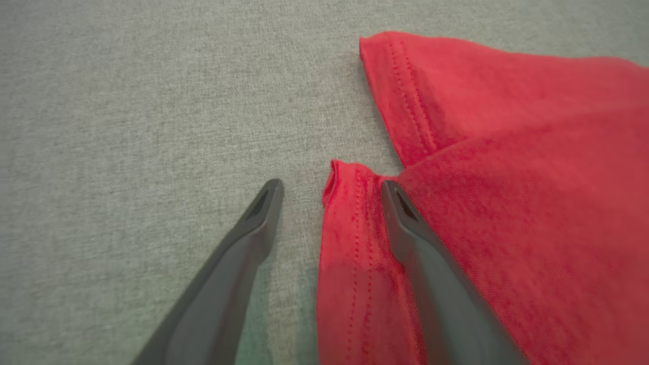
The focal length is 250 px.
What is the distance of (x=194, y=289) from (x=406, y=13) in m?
0.170

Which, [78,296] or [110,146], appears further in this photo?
[110,146]

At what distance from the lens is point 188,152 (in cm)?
10.4

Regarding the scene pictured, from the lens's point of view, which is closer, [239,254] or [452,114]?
[239,254]

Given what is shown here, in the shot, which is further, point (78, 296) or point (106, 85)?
point (106, 85)

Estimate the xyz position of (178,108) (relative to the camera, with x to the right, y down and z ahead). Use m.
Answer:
(-0.067, -0.030, 0.112)

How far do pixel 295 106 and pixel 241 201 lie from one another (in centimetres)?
4.9

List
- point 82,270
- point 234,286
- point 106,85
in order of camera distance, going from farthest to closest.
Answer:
point 106,85 → point 82,270 → point 234,286

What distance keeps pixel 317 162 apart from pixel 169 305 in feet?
0.244

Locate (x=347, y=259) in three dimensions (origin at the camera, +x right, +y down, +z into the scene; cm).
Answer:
(0.8, 3.1, 8.7)

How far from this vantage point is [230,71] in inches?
4.78

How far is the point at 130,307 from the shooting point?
8.2 centimetres

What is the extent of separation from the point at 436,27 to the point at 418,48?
5.4 centimetres

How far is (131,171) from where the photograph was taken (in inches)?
3.93

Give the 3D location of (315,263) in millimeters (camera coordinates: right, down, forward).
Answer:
(-4, 33, 90)

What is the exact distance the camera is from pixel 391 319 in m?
0.081

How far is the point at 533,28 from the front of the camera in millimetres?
147

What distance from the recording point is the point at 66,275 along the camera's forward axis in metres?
0.085

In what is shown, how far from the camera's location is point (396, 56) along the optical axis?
0.105 meters

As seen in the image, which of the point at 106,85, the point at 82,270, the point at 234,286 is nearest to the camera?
the point at 234,286

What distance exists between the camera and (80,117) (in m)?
0.109
